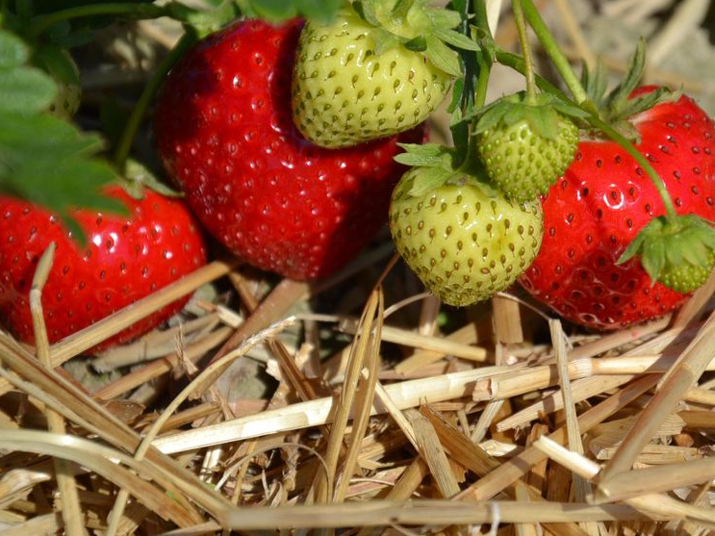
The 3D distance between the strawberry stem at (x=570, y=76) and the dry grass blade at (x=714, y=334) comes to 1.7 in.
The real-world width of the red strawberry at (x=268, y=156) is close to 1.4 in.
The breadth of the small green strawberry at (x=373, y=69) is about 1.0 in.
